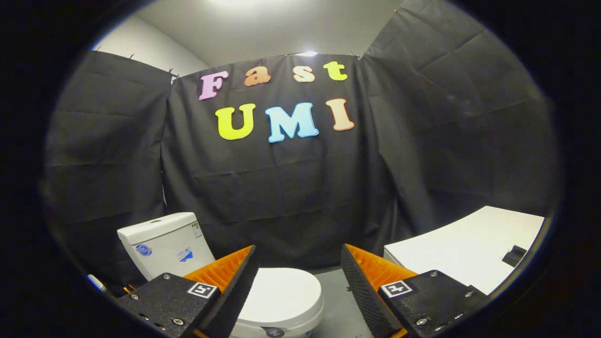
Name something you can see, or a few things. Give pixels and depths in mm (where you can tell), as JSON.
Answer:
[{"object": "white tank", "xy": [164, 245], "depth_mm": 369}, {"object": "white bench", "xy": [465, 247]}, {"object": "toilet lid", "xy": [283, 295]}, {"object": "black cloth wall", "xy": [288, 199], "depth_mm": 1118}, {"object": "grey floor", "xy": [339, 328]}]

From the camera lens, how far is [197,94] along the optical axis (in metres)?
1.276

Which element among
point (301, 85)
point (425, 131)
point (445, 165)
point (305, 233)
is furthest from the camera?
point (301, 85)

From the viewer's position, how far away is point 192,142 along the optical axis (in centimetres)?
117.9

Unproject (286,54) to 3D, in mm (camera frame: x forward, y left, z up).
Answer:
(1422, 151, 1344)

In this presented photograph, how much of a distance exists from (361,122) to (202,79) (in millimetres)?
1555

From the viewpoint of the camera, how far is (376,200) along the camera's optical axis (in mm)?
1108

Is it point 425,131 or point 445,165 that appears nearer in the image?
point 445,165

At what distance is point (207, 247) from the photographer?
570 mm

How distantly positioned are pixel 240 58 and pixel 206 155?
269.9cm

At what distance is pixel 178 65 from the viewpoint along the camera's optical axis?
176.3cm

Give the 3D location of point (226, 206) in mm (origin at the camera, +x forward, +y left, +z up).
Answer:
(1108, 511, -287)

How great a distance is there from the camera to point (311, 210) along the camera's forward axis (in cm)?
111.1

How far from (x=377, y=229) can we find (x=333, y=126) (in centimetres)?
89.9

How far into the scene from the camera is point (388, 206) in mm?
1047

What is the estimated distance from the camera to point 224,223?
3.573ft

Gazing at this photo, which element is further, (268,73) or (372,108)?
(268,73)

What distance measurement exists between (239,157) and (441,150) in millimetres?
1206
